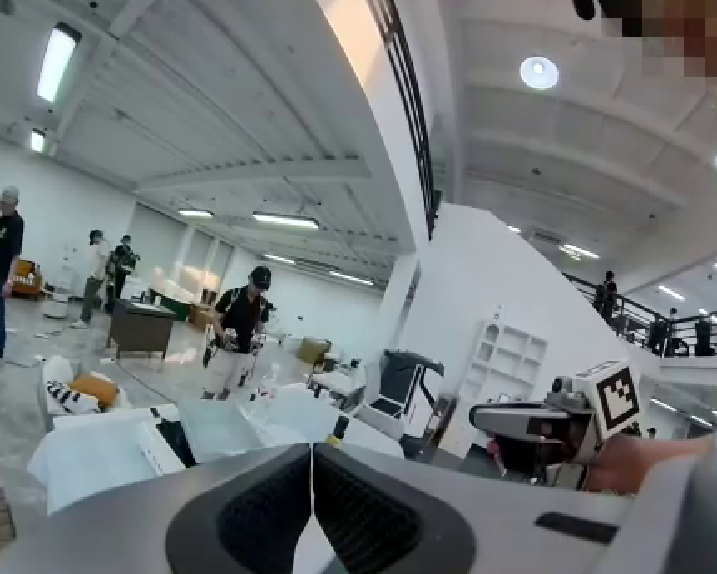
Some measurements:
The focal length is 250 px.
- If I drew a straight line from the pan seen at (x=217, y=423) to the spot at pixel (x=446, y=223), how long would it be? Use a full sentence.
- The estimated distance from the spot at pixel (x=446, y=223) to the pan seen at (x=217, y=423) is 4.58 m.
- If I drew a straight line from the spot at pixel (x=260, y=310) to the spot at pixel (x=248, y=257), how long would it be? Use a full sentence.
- The estimated distance from the spot at pixel (x=248, y=257) to the spot at pixel (x=260, y=310) is 4.40 m.
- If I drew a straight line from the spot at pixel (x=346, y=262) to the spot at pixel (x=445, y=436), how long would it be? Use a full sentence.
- The estimated distance from the spot at pixel (x=445, y=436) to the spot at pixel (x=346, y=262) is 4.15 m.
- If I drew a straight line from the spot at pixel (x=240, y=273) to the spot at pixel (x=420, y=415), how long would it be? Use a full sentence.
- The estimated distance from the spot at pixel (x=420, y=415) to the spot at pixel (x=240, y=273) is 5.24 m.
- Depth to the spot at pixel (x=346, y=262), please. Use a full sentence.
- The estimated depth of the spot at pixel (x=346, y=262) from the camera is 5.92 m.
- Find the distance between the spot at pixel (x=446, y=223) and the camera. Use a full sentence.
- Measured from the camera, the spot at pixel (x=446, y=223) is 4.42 m away.
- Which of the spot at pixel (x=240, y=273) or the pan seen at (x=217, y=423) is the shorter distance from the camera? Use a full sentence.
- Looking at the spot at pixel (x=240, y=273) and the pan seen at (x=217, y=423), the camera sits closer to the pan seen at (x=217, y=423).
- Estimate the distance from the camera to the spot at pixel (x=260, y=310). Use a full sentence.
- The distance between the lens and the spot at pixel (x=260, y=310) is 2.14 m.
